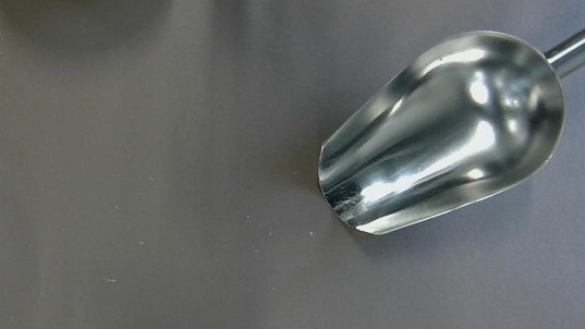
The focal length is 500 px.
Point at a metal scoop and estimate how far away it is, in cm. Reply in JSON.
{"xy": [443, 134], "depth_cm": 31.4}
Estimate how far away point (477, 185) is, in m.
0.303
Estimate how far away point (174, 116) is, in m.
0.353
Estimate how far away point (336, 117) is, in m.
0.346
